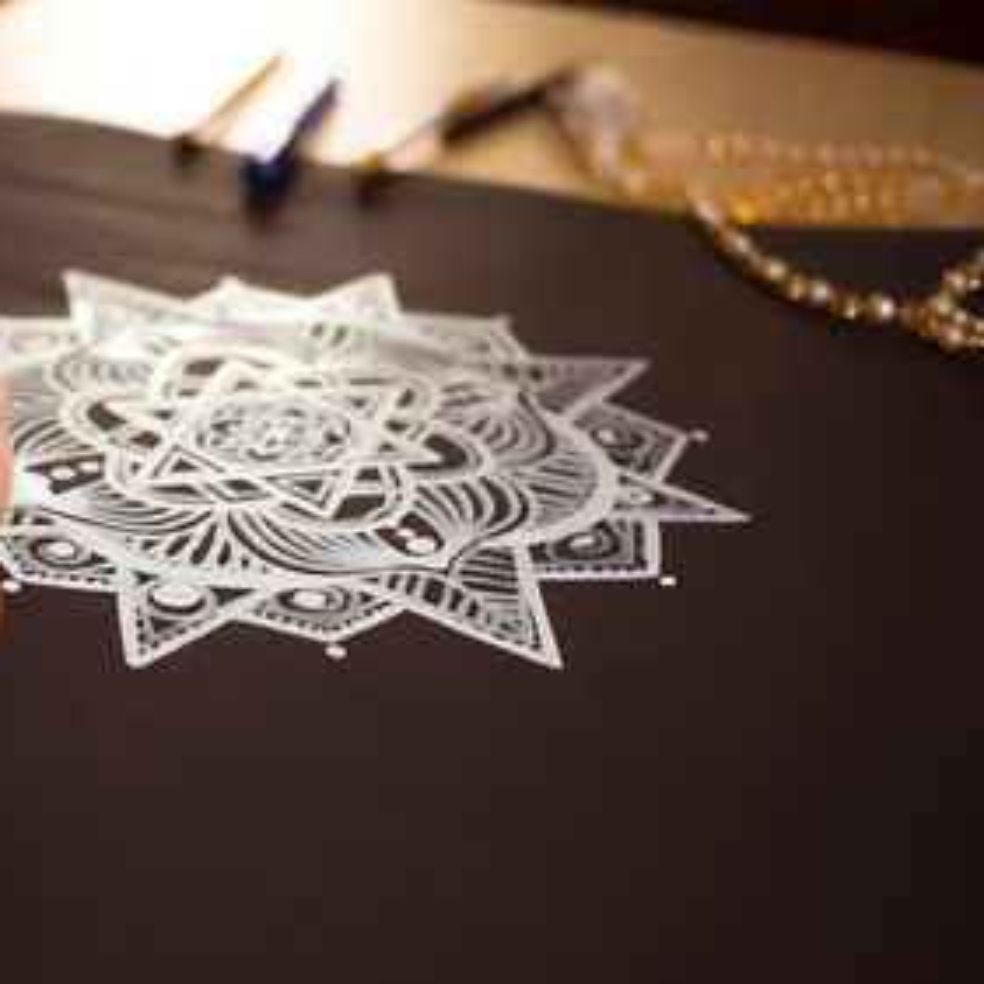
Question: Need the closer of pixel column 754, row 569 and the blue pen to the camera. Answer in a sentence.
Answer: The nearer one is pixel column 754, row 569.

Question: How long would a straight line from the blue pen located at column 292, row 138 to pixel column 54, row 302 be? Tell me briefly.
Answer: ~16.8 centimeters

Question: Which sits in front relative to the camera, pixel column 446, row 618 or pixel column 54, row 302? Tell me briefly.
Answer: Closer: pixel column 446, row 618

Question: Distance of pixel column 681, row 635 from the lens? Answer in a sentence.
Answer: It's about 68.6 centimeters away.

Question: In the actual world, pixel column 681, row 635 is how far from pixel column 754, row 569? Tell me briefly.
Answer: ~4.2 centimeters

